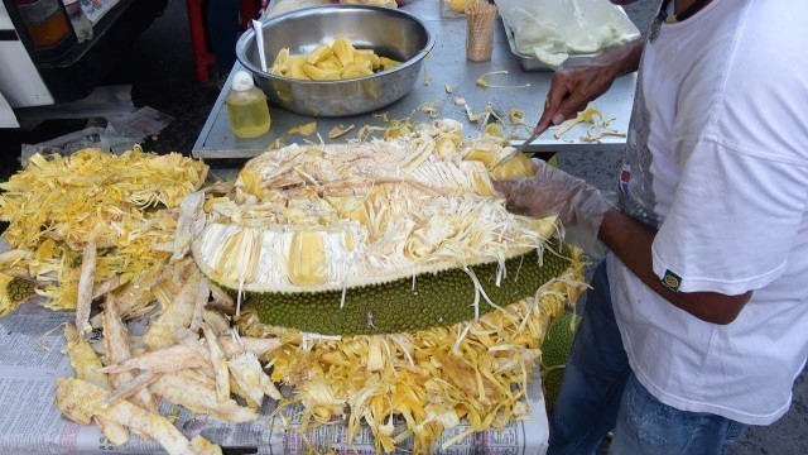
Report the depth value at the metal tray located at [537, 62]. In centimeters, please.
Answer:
180.0
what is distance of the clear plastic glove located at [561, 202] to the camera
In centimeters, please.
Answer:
120.4
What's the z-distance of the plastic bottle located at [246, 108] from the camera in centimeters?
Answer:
158.1
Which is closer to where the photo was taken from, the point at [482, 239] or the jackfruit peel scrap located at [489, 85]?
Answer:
point at [482, 239]
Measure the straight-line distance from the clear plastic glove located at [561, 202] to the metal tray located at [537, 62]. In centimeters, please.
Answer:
68.8
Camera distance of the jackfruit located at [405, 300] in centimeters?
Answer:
114.0
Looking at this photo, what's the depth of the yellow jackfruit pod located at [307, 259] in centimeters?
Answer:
113.7
